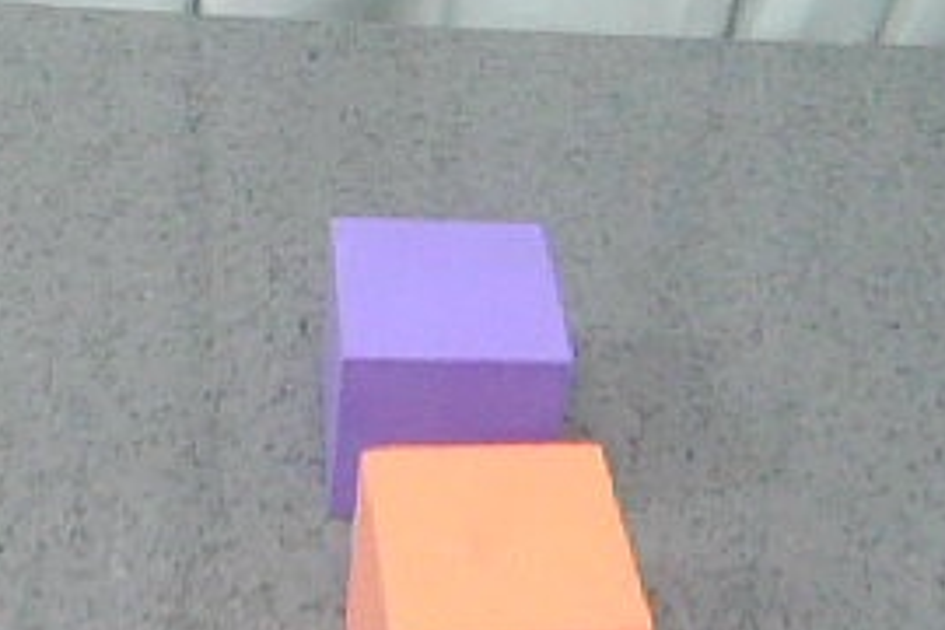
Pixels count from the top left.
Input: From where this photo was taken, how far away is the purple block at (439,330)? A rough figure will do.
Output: Around 445 millimetres.
